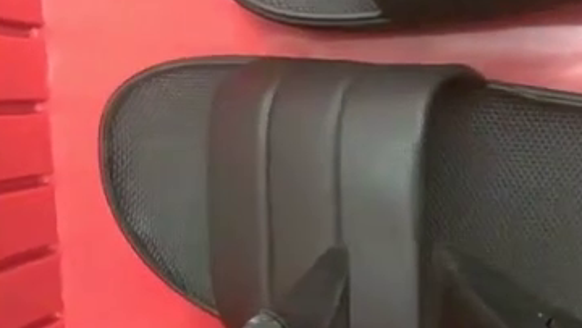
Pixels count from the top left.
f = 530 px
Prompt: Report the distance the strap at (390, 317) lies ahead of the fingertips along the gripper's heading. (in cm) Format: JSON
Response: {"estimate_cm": 2.4}

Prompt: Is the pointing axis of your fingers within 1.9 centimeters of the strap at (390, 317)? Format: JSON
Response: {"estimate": false}

